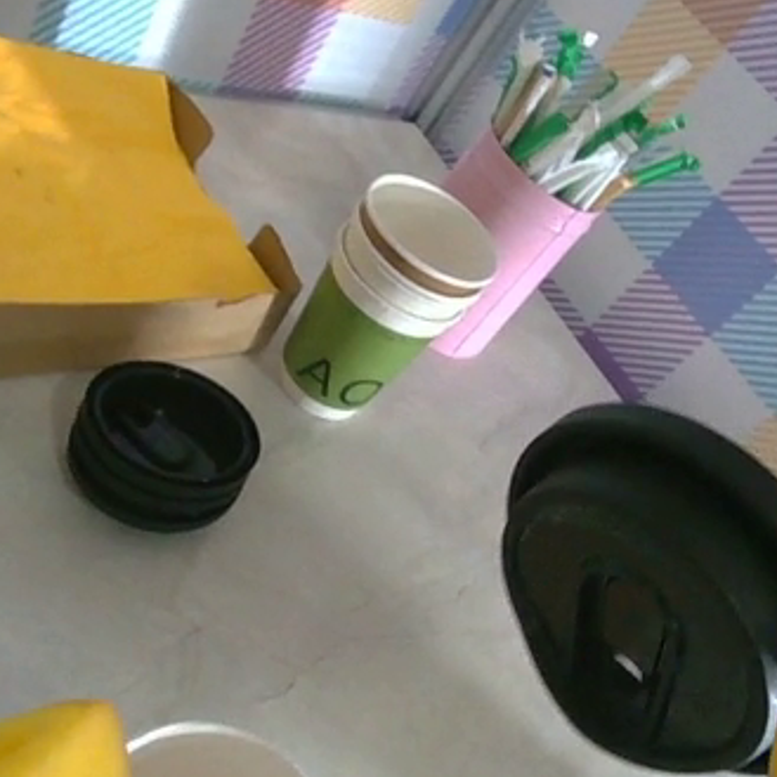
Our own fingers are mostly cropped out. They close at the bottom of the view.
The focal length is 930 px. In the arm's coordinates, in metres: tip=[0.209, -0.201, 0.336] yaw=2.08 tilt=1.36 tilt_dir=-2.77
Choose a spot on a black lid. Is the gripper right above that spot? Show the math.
Black lid: pixel (681, 596)
Where the gripper would land: below the image
Gap right in the image ~ 0.069 m
Gap up in the image ~ 0.062 m
Image right, in the arm's axes = (cos(yaw), sin(yaw)) = (cos(2.08), sin(2.08)) = (-0.487, 0.873)
Image up, in the arm's axes = (-sin(yaw), cos(yaw)) = (-0.873, -0.487)
Move = gap right * image right + gap up * image up = 0.069 * (-0.487, 0.873) + 0.062 * (-0.873, -0.487) = (-0.088, 0.030) m
Goal = tip + move = (0.209, -0.201) + (-0.088, 0.030) = (0.121, -0.171) m
Length of the move = sqrt((-0.088)**2 + 0.030**2) = 0.093 m
Lined up (within 0.02 m)? 0.093 >= 0.02, so no
